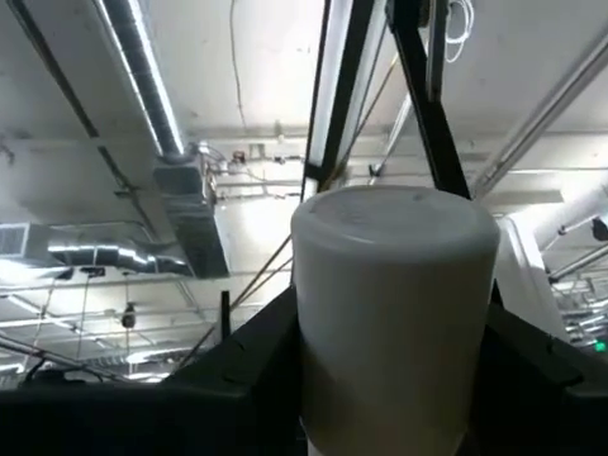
What's the range from the camera to the spot at (75, 356)?
[A] 1.86 metres
[B] 5.12 metres
[C] 3.08 metres
[B] 5.12 metres

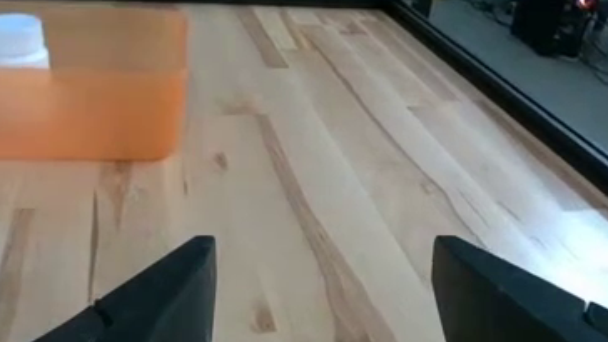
What's the range from the camera to the spot at (400, 4)?
[A] 1.52 metres
[B] 0.72 metres
[C] 0.34 metres
[D] 0.16 metres
[B] 0.72 metres

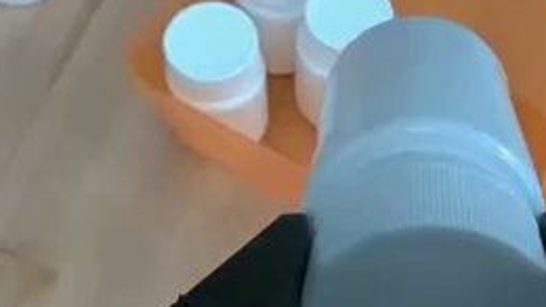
What's the range from the camera to the spot at (51, 68)?
[A] 0.34 metres
[B] 0.22 metres
[A] 0.34 metres

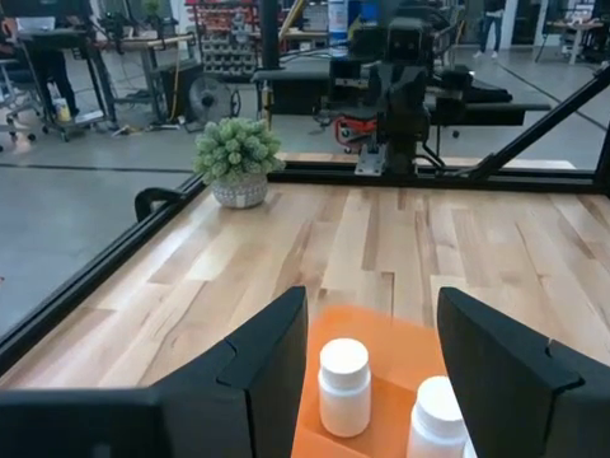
What's the range from the camera to the spot at (258, 406)?
[A] 0.06 metres
[B] 0.04 metres
[C] 0.17 metres
[D] 0.10 metres
[A] 0.06 metres

